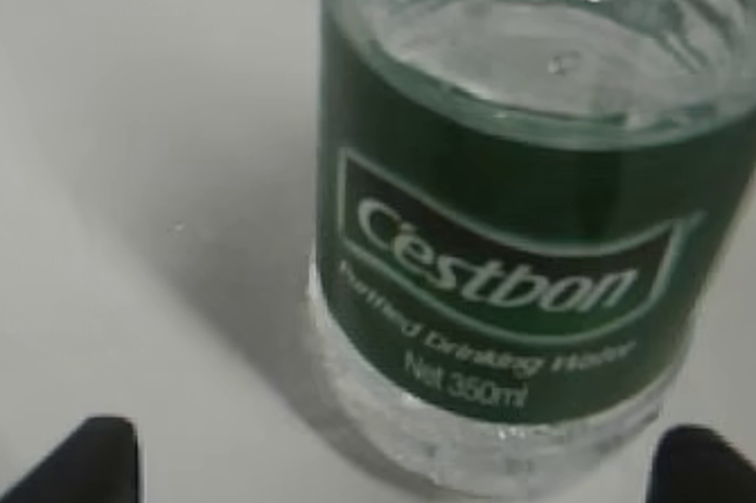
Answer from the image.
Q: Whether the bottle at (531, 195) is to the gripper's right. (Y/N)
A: Y.
